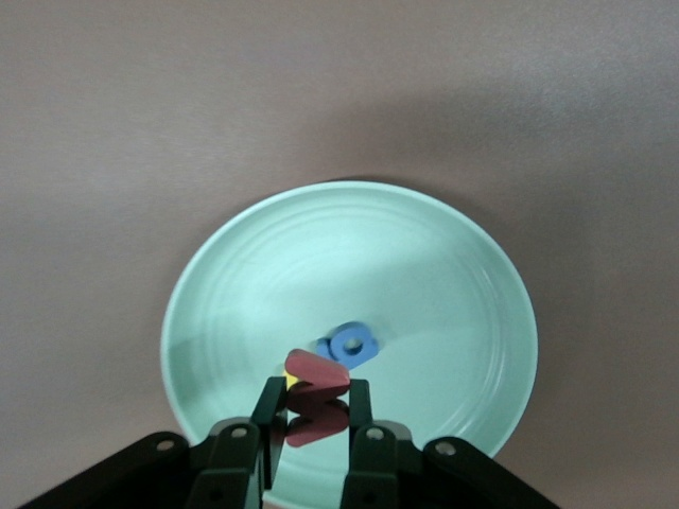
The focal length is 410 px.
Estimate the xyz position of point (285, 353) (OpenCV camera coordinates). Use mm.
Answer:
(-34, 56, 242)

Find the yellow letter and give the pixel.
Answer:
(289, 378)

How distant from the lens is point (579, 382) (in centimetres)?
25.4

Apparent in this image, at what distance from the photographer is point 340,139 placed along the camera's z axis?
0.21 meters

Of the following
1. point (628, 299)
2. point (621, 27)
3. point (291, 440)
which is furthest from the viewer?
point (628, 299)

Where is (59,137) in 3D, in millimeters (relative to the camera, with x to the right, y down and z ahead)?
(-148, -64, 213)

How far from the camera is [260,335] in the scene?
23.9 cm

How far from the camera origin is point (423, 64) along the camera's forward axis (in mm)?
206

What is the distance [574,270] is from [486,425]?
10.3 centimetres

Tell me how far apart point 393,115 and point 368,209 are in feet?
0.17

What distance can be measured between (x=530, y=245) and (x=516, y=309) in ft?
0.13

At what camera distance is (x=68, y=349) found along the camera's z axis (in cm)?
24.5

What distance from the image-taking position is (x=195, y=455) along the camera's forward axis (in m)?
0.11

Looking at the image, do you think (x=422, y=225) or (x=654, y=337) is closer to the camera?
(x=422, y=225)

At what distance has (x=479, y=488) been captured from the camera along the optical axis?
9.4 cm

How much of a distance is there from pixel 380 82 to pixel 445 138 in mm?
44

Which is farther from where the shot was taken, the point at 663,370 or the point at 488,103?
the point at 663,370

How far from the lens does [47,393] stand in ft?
0.83
